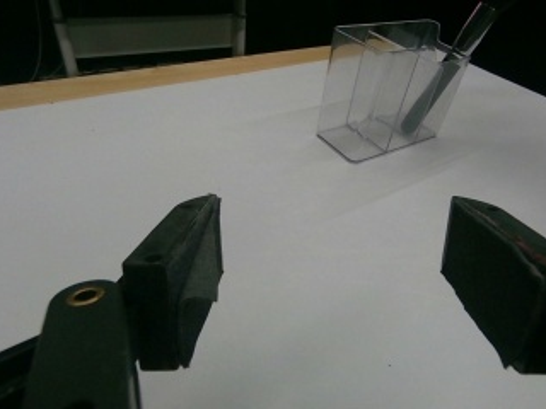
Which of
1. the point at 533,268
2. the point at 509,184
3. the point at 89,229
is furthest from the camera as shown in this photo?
the point at 509,184

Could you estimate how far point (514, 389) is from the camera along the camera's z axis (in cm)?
24.2

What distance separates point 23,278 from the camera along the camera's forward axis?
23.7 centimetres

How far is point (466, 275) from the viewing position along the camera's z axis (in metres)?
0.089

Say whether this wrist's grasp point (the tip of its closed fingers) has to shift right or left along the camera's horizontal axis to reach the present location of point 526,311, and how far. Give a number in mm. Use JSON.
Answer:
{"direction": "right", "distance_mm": 33}

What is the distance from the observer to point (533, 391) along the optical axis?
241mm

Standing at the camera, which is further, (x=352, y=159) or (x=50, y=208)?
(x=352, y=159)

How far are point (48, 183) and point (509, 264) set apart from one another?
351 mm

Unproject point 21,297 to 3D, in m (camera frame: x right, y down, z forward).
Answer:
(-0.147, 0.055, 0.226)

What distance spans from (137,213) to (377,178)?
255mm

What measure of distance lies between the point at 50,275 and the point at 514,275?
0.266 metres

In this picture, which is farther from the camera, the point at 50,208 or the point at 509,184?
the point at 509,184

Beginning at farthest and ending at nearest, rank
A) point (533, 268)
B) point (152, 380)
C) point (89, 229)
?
point (89, 229) > point (152, 380) > point (533, 268)

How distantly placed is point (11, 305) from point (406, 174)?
380 millimetres

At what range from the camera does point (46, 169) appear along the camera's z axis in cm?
34.2

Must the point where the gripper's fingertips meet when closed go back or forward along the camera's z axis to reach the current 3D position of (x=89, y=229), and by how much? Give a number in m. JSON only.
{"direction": "forward", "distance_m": 0.197}

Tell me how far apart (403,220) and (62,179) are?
0.321 meters

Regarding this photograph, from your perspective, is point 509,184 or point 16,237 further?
point 509,184

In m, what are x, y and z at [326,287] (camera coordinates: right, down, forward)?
(0.044, 0.068, 0.300)

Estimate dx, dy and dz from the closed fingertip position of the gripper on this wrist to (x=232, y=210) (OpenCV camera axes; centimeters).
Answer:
(-5.4, -0.2, 24.2)

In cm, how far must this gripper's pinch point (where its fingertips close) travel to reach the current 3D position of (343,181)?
29.9

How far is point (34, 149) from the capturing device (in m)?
0.359

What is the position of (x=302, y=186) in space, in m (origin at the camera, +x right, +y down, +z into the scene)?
(0.032, -0.019, 0.394)

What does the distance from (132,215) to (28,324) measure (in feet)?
0.447

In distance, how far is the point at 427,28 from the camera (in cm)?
45.3

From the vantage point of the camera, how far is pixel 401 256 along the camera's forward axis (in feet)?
1.080

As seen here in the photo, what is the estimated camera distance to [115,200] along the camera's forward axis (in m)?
0.351
